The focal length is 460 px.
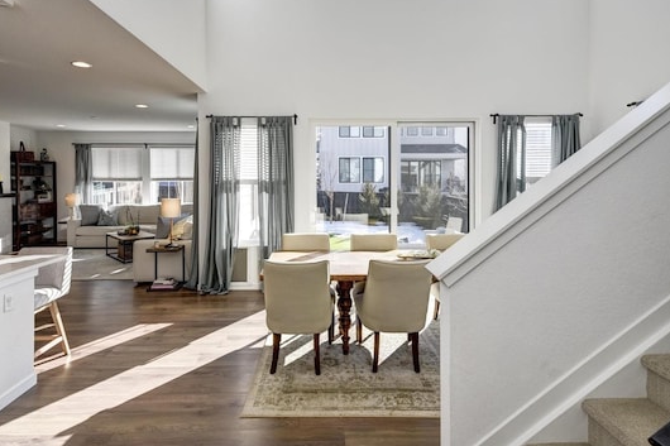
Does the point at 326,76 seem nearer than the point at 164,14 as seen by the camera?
No

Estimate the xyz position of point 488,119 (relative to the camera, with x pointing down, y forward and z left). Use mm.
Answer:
(-1256, 5499, -1863)

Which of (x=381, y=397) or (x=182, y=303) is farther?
(x=182, y=303)

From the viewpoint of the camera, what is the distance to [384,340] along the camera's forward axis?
3.93m

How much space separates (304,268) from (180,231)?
440cm

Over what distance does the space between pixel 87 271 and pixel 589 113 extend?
730 centimetres

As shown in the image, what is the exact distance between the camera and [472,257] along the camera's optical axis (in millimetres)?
1651

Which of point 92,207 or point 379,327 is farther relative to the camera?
point 92,207

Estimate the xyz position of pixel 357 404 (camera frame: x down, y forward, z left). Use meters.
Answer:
(1.08, 2.75, -0.13)

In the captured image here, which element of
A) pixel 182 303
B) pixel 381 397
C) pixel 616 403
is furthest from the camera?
pixel 182 303

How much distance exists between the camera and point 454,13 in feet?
17.8

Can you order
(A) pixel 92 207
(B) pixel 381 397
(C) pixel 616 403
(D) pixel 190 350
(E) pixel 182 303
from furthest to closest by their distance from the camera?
(A) pixel 92 207 → (E) pixel 182 303 → (D) pixel 190 350 → (B) pixel 381 397 → (C) pixel 616 403

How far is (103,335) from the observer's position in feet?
13.6

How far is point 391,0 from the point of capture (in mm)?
5445

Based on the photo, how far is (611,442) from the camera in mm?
1592

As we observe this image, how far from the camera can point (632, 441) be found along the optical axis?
1457 mm

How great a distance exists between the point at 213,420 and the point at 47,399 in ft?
3.63

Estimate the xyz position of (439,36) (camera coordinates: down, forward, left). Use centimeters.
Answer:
(-223, 544, -125)

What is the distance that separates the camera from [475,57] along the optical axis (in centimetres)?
544

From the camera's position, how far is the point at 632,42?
4.67m

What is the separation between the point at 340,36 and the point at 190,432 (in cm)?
456

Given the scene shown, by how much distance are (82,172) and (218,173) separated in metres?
6.30

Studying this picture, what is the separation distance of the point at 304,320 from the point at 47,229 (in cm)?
926
